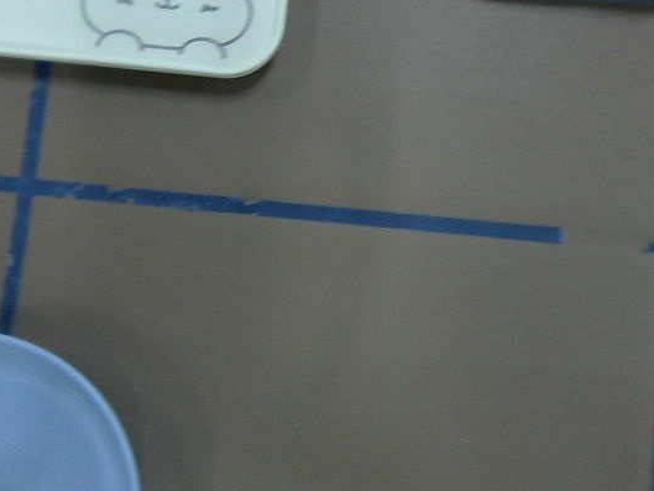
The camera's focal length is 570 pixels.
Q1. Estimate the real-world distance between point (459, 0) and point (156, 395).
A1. about 30.1 centimetres

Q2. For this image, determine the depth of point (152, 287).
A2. about 34.5 centimetres

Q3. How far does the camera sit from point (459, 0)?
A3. about 34.8 centimetres

